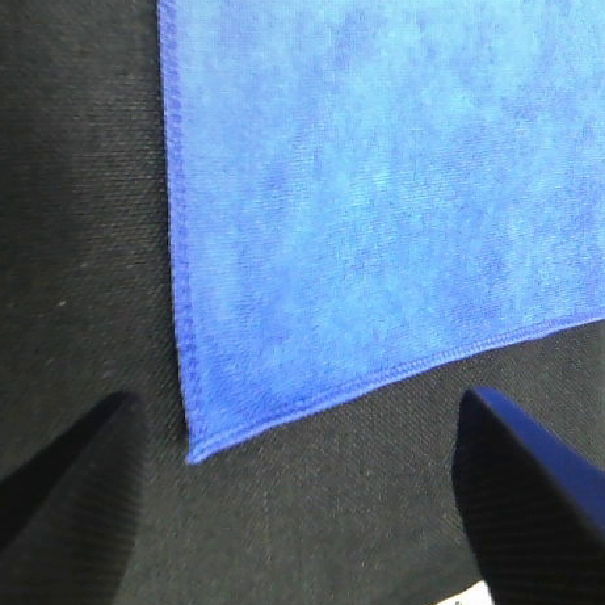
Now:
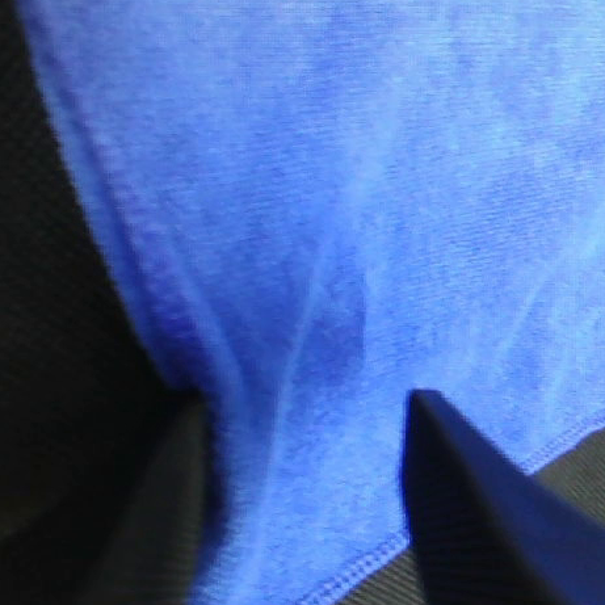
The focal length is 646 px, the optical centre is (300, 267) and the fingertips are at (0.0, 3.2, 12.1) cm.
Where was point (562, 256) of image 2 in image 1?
[512, 183]
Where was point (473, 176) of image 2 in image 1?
[442, 123]
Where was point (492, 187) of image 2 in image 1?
[457, 131]
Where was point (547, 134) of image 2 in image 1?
[493, 101]
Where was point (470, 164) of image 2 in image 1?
[440, 115]
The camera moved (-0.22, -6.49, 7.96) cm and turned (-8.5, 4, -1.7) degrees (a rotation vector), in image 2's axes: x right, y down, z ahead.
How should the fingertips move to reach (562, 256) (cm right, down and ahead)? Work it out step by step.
In image 1: (512, 183)
Lens distortion: small
Corrected for the turn = (512, 183) rotated by (8.5, -4, 1.7) degrees = (472, 91)
Disparity in y = 91 − 256 = -165 px
Pixels from centre = 91 − 267 = -176 px
Depth = (focal length × move down − pixels from centre × move ahead) ÷ disparity = (646 × (-6.49) − (-176) × 7.96) ÷ (-165) = (-4192.54 − (-1400.96)) ÷ (-165) = -2791.58 ÷ (-165) = 16.9 cm
Right of the camera = (x − centre x) × depth ÷ focal length = (562 − 300) × 16.9 ÷ 646 = 6.9 cm
Down from the camera = (y − centre y) × depth ÷ focal length = (256 − 267) × 16.9 ÷ 646 = -0.3 cm
From the fingertips = (right, down, depth) − fingertips = (6.9, -0.3, 16.9) − (0.0, 3.2, 12.1) = (6.9, -3.5, 4.8) cm
Between the fingers? no
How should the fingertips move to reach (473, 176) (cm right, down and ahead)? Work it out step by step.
In image 1: (442, 123)
Lens distortion: small
Corrected for the turn = (442, 123) rotated by (8.5, -4, 1.7) degrees = (406, 25)
Disparity in y = 25 − 176 = -151 px
Pixels from centre = 25 − 267 = -242 px
Depth = (focal length × move down − pixels from centre × move ahead) ÷ disparity = (646 × (-6.49) − (-242) × 7.96) ÷ (-151) = (-4192.54 − (-1926.32)) ÷ (-151) = -2266.22 ÷ (-151) = 15.0 cm
Right of the camera = (x − centre x) × depth ÷ focal length = (473 − 300) × 15.0 ÷ 646 = 4.0 cm
Down from the camera = (y − centre y) × depth ÷ focal length = (176 − 267) × 15.0 ÷ 646 = -2.1 cm
From the fingertips = (right, down, depth) − fingertips = (4.0, -2.1, 15.0) − (0.0, 3.2, 12.1) = (4.0, -5.3, 2.9) cm
Between the fingers? no
